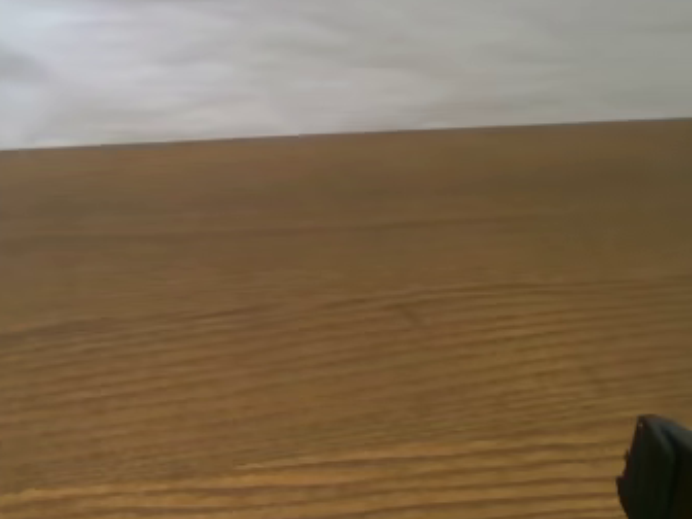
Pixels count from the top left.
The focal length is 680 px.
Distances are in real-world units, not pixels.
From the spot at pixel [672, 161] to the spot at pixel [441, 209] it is 0.251 metres.
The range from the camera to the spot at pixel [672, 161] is 0.639 metres.
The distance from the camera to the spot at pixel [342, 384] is 0.365 metres.
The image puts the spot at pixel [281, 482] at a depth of 0.308 metres.
